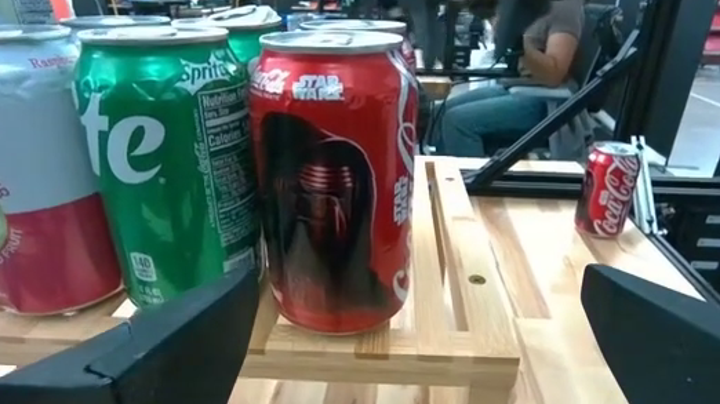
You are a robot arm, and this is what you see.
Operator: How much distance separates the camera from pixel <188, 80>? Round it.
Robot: Maybe 16 centimetres.
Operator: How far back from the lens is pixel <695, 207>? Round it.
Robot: About 70 centimetres.
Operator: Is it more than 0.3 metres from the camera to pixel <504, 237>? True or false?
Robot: True.
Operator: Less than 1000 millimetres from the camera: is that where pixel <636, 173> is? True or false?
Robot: True.
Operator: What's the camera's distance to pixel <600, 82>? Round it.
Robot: Somewhere near 65 centimetres.
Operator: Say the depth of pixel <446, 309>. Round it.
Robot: Around 21 centimetres.
